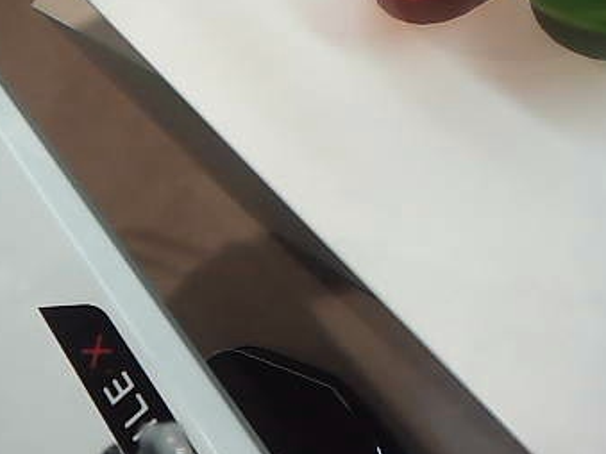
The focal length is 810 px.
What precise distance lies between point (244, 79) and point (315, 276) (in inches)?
30.36

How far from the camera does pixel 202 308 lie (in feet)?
3.929

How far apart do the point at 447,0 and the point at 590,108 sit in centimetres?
8.4

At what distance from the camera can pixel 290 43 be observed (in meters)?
0.403

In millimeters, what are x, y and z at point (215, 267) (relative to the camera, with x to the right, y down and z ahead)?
(-130, 60, 1212)

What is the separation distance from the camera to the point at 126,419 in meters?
0.367

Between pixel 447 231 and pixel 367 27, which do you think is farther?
pixel 367 27

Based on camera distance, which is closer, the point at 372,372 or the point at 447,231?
the point at 447,231

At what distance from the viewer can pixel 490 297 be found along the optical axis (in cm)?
33.6

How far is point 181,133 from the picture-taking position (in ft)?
2.749

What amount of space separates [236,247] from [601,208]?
0.901 metres

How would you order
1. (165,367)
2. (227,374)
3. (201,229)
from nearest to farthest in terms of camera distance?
(165,367) < (227,374) < (201,229)

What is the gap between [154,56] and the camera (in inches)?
16.76

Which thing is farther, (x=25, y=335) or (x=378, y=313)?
(x=378, y=313)

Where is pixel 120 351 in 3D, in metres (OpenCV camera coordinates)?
(-0.085, 0.058, 0.380)

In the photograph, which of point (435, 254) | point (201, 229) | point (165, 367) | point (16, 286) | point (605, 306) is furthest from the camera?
point (201, 229)

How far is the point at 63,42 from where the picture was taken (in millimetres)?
1443

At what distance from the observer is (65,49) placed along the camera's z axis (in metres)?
1.438

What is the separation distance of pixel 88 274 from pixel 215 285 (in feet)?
2.643

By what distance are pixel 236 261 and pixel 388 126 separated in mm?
847

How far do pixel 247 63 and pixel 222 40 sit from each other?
0.022 metres

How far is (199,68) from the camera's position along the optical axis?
415mm

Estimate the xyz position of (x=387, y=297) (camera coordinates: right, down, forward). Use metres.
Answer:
(0.034, 0.029, 0.348)
